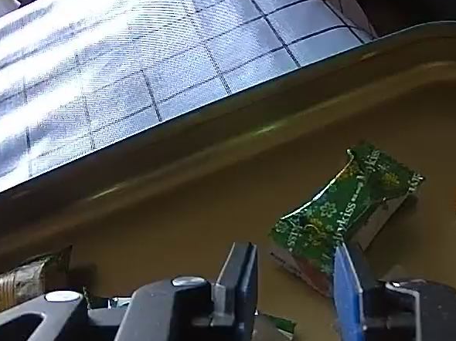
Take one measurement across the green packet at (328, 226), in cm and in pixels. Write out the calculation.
Physical size ≈ 6.0 cm
Endpoints: (290, 272), (389, 155)
Size in pixels = sqrt((389 - 290)^2 + (272 - 155)^2) = 153 px
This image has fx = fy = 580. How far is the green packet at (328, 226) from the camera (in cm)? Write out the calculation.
Depth = focal length * physical size / size in pixels = 580 * 6.0 / 153 = 22.7 cm
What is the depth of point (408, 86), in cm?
28.1
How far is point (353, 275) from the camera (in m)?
0.106
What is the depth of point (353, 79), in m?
0.275
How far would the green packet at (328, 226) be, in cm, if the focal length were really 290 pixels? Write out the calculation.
Depth = focal length * physical size / size in pixels = 290 * 6.0 / 153 = 11.4 cm
